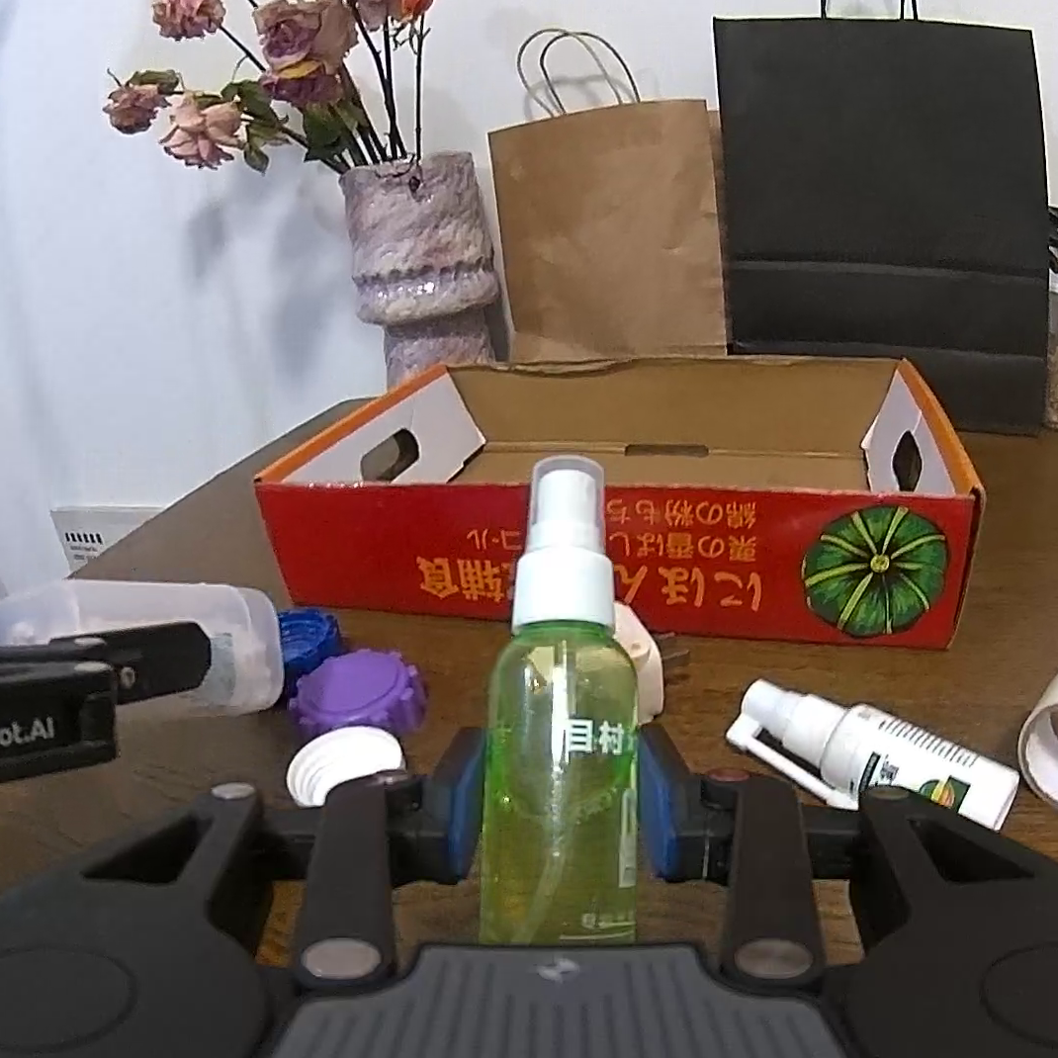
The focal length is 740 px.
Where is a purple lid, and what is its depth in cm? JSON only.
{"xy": [363, 687], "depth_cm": 27.7}
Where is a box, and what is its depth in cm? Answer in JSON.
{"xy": [792, 500], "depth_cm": 26.7}
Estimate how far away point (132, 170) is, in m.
0.757
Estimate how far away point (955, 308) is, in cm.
47.5
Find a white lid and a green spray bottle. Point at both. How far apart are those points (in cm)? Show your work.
White lid: pixel (347, 754), depth ~ 24.4 cm
Green spray bottle: pixel (561, 692), depth ~ 13.2 cm
Offset in the image plane ~ 8.6 cm
Depth offset = 24.4 - 13.2 = 11.2 cm
Straight-line distance = sqrt(offset in the image plane**2 + depth offset**2) = sqrt(8.6**2 + 11.2**2) = 14.1 cm
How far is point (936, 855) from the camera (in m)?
0.078
